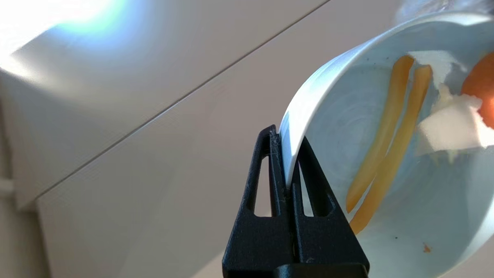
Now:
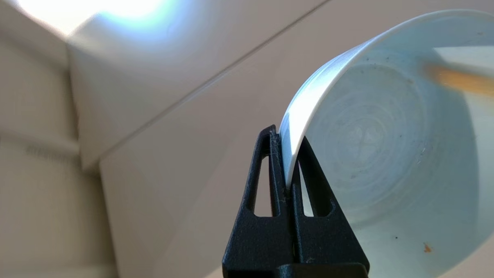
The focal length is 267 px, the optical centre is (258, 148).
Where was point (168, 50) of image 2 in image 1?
[110, 85]
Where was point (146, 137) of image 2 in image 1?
[87, 173]
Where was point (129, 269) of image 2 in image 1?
out of view
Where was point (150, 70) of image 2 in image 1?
[92, 105]
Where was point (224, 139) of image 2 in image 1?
[164, 176]
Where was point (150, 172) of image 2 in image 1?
[92, 210]
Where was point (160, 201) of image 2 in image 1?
[101, 239]
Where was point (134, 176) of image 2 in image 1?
[75, 213]
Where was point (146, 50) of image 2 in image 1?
[87, 84]
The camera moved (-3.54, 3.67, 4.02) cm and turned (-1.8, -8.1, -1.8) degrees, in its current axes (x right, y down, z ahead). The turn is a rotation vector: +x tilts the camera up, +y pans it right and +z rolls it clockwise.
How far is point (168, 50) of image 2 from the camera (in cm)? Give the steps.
Same point in image 1: (110, 85)
Lens distortion: small
Corrected for the turn = (110, 85) rotated by (1.8, 8.1, 1.8) degrees = (157, 77)
Parallax in y = 77 − 50 = 27 px
Pixels from centre = 77 − 148 = -71 px
Depth = (focal length × move down − pixels from centre × move ahead) / parallax = (267 × 3.67 − (-71) × 4.02) / 27 = (979.89 − (-285.42)) / 27 = 1265.31 / 27 = 46.9 cm
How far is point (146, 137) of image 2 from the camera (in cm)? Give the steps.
Same point in image 1: (87, 173)
Lens distortion: small
Corrected for the turn = (87, 173) rotated by (1.8, 8.1, 1.8) degrees = (136, 159)
Parallax in y = 159 − 137 = 22 px
Pixels from centre = 159 − 148 = 11 px
Depth = (focal length × move down − pixels from centre × move ahead) / parallax = (267 × 3.67 − 11 × 4.02) / 22 = (979.89 − 44.22) / 22 = 935.67 / 22 = 42.5 cm
